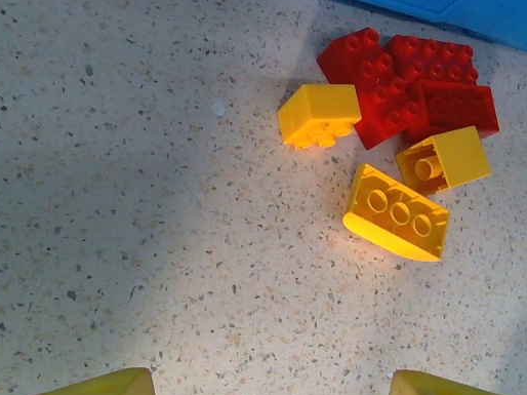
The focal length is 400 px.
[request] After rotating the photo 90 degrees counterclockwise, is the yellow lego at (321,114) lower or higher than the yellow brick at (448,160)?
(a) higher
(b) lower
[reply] (b)
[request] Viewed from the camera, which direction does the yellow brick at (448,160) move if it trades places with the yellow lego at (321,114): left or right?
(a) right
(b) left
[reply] (b)
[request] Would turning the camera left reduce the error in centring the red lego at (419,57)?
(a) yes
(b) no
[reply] (b)
